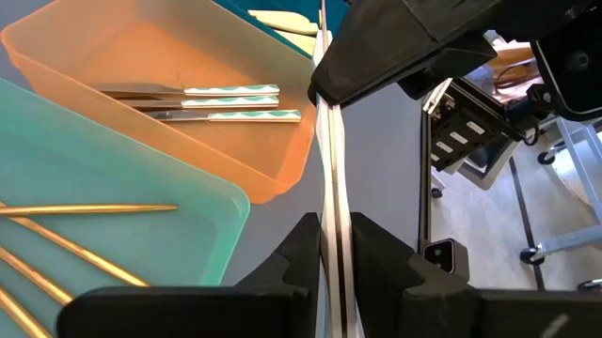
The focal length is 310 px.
I need to know: is the silver utensil at x=331, y=188 over 180 millimetres from the camera? Reply YES or NO. Answer: NO.
How much depth separates point x=78, y=278 from point x=277, y=206 (millimeters)? Tell me briefly. Answer: The gap is 108 millimetres.
How far into the scene is point x=261, y=125, counting from the camera (millimeters)? Tell me briefly. Answer: Depth: 369 millimetres.
Point x=118, y=265 or point x=536, y=154, which one's closer? Tell me briefly. Answer: Point x=118, y=265 is nearer the lens.
Find the distance between point x=338, y=285 and the camera. Give it in millimeters. Tell me briefly. Answer: The depth is 85 millimetres.
Give me the depth of point x=103, y=242. Give it in millimeters. Tell me briefly. Answer: Estimated at 239 millimetres.
